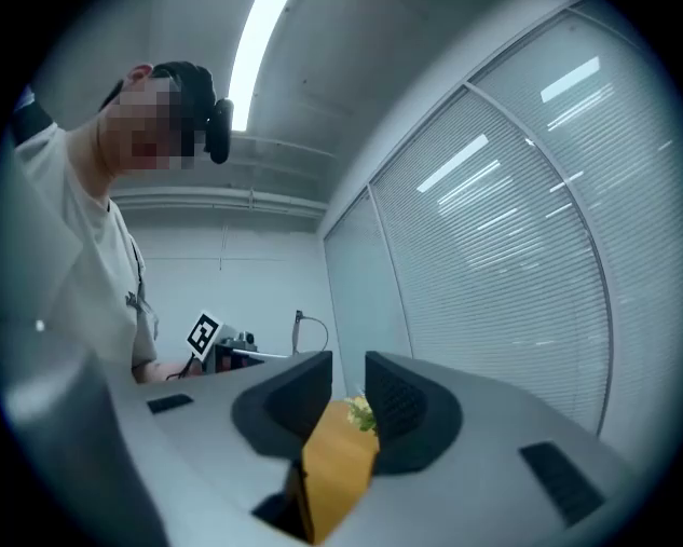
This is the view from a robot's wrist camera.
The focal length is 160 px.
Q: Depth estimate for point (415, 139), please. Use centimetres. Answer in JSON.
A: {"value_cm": 90.5}
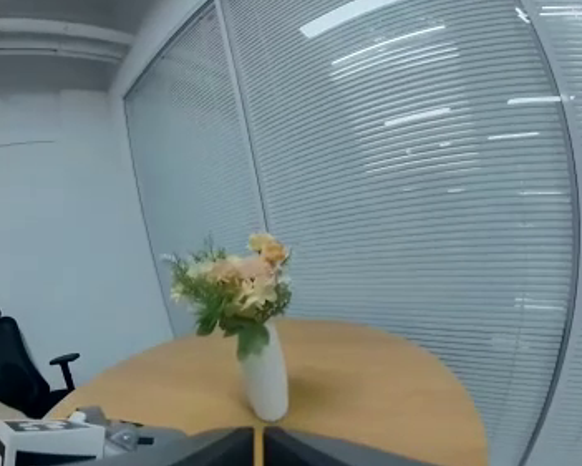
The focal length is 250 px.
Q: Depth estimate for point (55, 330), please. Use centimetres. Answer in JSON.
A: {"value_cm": 113.4}
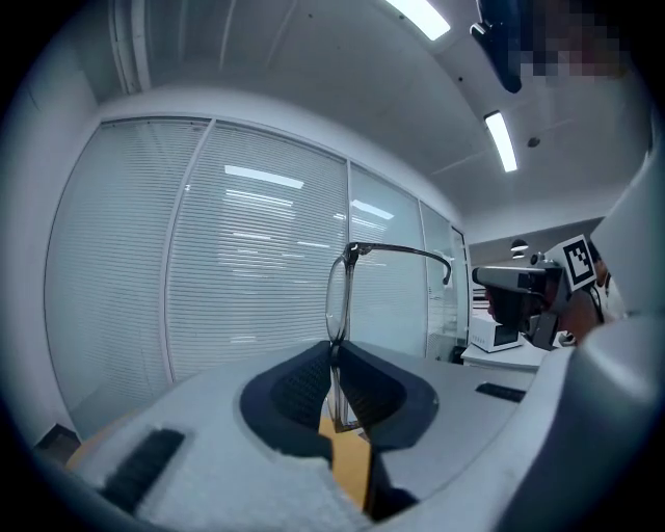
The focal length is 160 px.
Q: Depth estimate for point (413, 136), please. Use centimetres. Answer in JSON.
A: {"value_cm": 186.4}
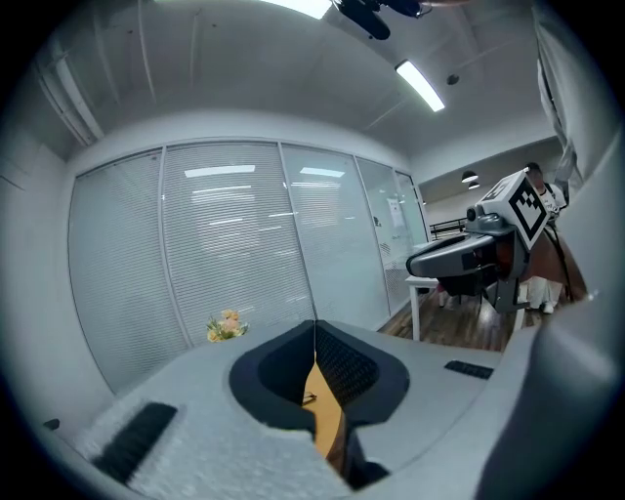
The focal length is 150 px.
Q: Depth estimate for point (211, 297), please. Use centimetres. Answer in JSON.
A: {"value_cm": 91.9}
